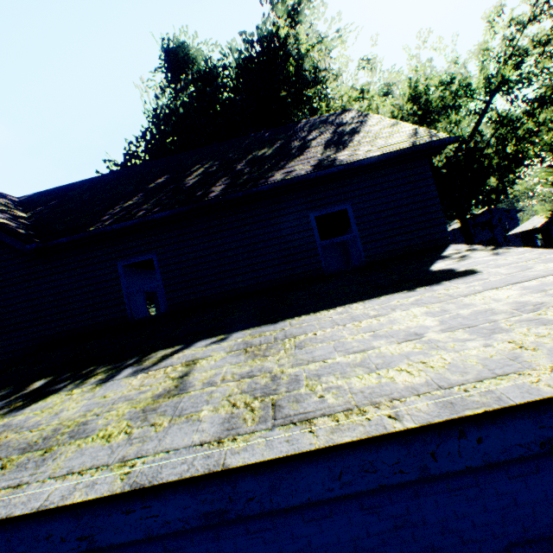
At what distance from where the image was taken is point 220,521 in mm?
1696

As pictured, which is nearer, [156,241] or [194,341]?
[194,341]

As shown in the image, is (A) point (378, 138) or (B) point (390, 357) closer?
(B) point (390, 357)

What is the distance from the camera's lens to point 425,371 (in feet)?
6.70

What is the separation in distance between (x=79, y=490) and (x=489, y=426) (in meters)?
2.54

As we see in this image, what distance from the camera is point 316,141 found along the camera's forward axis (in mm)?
8875

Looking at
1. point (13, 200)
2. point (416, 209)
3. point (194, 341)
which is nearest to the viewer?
point (194, 341)

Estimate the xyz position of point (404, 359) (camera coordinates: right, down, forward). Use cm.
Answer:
(105, 68, 227)

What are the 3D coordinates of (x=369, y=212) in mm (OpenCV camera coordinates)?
(2273, -1575, 6766)

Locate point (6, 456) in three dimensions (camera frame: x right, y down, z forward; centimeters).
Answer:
(-227, 151, 232)

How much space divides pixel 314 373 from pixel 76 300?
7.13 metres

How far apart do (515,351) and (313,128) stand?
10.6 meters

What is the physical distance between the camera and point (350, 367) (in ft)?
7.70

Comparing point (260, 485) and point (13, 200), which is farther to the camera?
point (13, 200)

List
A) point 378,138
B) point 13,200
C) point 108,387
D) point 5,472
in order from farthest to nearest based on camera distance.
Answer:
1. point 13,200
2. point 378,138
3. point 108,387
4. point 5,472

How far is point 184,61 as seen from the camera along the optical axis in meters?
21.2

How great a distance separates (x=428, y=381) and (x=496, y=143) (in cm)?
1581

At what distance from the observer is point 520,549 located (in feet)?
5.40

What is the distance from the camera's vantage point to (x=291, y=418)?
1.90 m

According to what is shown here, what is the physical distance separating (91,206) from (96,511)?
9.00 metres

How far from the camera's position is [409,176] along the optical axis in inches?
266

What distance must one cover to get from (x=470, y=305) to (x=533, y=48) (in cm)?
1542

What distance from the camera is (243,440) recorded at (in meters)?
1.81
